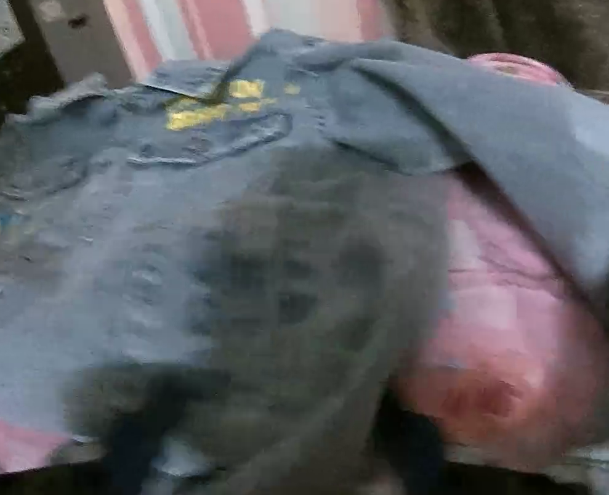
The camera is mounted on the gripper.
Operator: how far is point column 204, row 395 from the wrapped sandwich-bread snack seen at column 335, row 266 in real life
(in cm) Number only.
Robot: not in frame
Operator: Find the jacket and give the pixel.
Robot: column 85, row 219
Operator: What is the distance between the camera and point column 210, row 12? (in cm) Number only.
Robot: 74.1
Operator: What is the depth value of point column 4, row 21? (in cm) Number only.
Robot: 42.6
